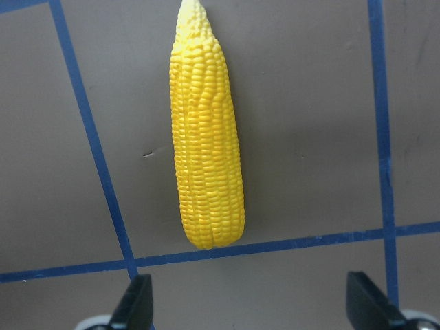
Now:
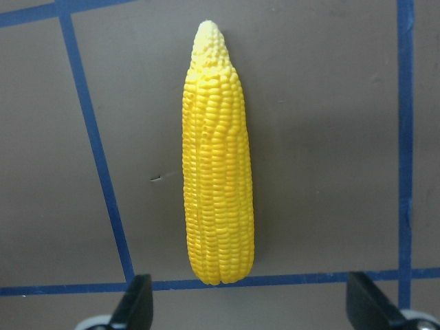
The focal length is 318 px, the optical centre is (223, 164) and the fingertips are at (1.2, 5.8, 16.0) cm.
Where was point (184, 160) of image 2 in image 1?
[173, 130]
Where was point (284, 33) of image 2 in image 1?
[263, 7]
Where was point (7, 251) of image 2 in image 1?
[7, 237]
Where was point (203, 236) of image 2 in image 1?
[194, 201]
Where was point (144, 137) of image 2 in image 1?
[134, 114]
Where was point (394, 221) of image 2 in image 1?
[376, 182]
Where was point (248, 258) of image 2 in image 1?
[239, 221]
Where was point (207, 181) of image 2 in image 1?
[196, 147]
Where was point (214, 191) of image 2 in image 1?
[203, 156]
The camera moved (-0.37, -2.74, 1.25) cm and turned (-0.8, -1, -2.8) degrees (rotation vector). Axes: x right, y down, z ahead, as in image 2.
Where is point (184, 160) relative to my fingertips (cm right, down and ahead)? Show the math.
Match in image 1: (173, 130)
Lens distortion: small
Corrected for the turn = (173, 130) rotated by (0.8, 1, 2.8) degrees = (180, 123)
Parallax in y = 123 - 160 = -37 px
Pixels from centre = 123 - 164 = -41 px
Depth = (focal length * move down - pixels from centre * move ahead) / parallax = (318 * (-2.74) - (-41) * 1.25) / (-37) = (-871.32 - (-51.25)) / (-37) = -820.07 / (-37) = 22.2 cm
Right of the camera = (x - centre x) * depth / focal length = (184 - 223) * 22.2 / 318 = -2.7 cm
Down from the camera = (y - centre y) * depth / focal length = (160 - 164) * 22.2 / 318 = -0.3 cm
Offset = (right, down, depth) - fingertips = (-2.7, -0.3, 22.2) - (1.2, 5.8, 16.0) = (-3.9, -6.1, 6.2) cm
Would the fingertips close on that exact spot? no
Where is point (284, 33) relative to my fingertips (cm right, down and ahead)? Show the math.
Match in image 1: (263, 7)
Lens distortion: small
Corrected for the turn = (263, 7) rotated by (0.8, 1, 2.8) degrees = (277, 3)
Parallax in y = 3 - 33 = -30 px
Pixels from centre = 3 - 164 = -161 px
Depth = (focal length * move down - pixels from centre * move ahead) / parallax = (318 * (-2.74) - (-161) * 1.25) / (-30) = (-871.32 - (-201.25)) / (-30) = -670.07 / (-30) = 22.3 cm
Right of the camera = (x - centre x) * depth / focal length = (284 - 223) * 22.3 / 318 = 4.3 cm
Down from the camera = (y - centre y) * depth / focal length = (33 - 164) * 22.3 / 318 = -9.2 cm
Offset = (right, down, depth) - fingertips = (4.3, -9.2, 22.3) - (1.2, 5.8, 16.0) = (3.1, -15.0, 6.3) cm
Would the fingertips close on that exact spot? no
